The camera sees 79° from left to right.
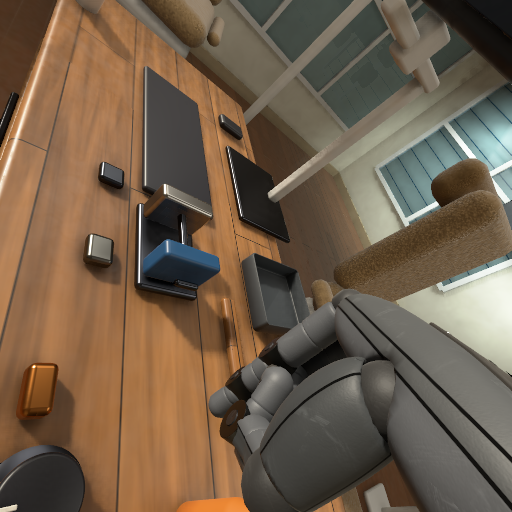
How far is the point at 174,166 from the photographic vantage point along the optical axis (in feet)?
2.323

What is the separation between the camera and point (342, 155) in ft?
17.939

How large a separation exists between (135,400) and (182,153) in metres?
0.562

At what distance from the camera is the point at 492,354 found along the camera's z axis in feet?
11.713

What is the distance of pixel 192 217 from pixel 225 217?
0.220 metres

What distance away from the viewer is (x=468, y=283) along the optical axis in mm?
3919

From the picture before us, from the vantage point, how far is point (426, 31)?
625mm

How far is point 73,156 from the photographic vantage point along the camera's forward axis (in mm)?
537

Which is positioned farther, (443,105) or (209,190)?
(443,105)

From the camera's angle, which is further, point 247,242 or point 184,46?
point 184,46

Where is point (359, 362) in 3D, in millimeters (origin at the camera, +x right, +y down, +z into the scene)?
(26, 27, 78)

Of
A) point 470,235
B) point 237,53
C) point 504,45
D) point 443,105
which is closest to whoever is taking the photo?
point 504,45

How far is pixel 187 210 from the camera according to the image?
1.843ft

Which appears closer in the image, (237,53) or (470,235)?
(470,235)

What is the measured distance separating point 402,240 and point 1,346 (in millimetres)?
1302

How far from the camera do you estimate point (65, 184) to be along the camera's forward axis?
0.499 metres

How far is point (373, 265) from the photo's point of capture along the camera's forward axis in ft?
4.422

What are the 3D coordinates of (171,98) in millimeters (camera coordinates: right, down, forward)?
(-232, -433, 850)

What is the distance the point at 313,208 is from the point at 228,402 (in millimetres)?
4120

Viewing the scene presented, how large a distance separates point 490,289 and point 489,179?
10.452ft

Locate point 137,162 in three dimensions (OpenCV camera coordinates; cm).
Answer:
(-24.9, -19.7, 65.0)

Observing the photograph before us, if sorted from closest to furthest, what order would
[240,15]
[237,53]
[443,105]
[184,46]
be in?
[184,46], [240,15], [237,53], [443,105]

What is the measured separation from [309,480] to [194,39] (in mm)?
2280
